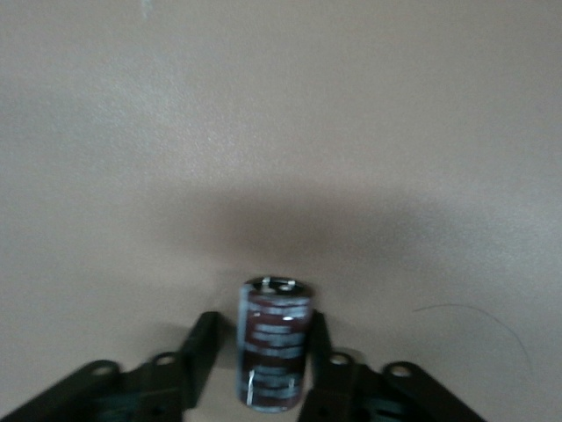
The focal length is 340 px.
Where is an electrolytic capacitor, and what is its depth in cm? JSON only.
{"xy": [276, 342], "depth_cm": 13.2}
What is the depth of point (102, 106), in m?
0.146
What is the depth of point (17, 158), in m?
0.147
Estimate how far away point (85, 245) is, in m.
0.151
